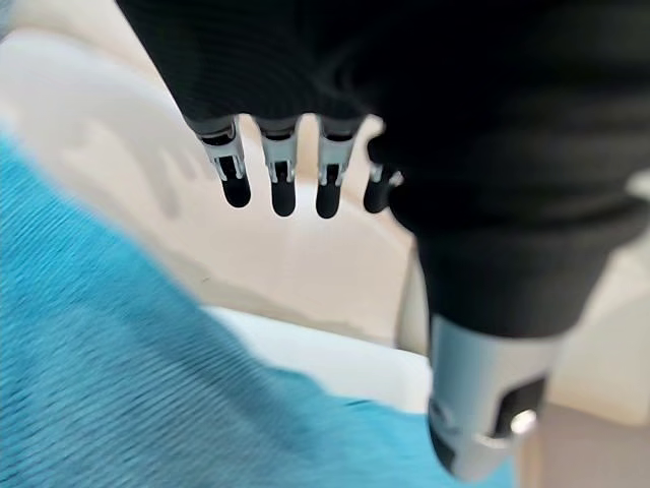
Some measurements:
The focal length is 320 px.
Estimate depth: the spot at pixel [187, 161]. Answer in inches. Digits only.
11.2
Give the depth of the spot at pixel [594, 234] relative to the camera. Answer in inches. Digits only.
1.9
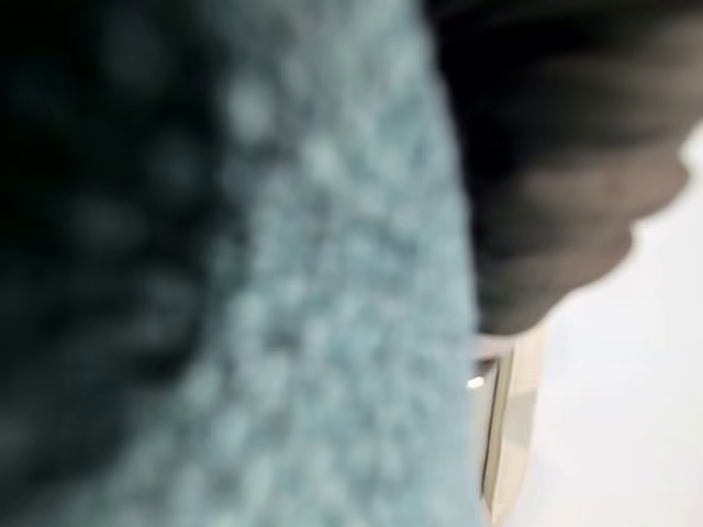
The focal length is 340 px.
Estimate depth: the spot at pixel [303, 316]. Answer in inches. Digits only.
2.6
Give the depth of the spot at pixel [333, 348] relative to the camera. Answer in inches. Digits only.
2.7
